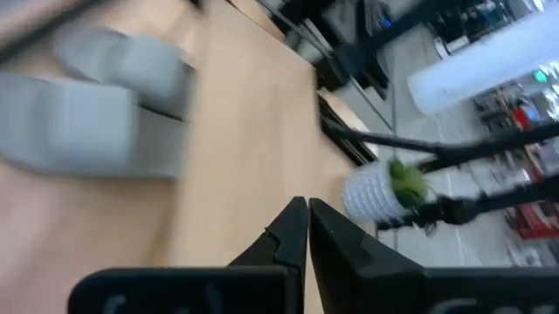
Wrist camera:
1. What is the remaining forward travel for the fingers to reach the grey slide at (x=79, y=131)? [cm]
about 18.8 centimeters
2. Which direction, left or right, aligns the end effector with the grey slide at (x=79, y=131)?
left
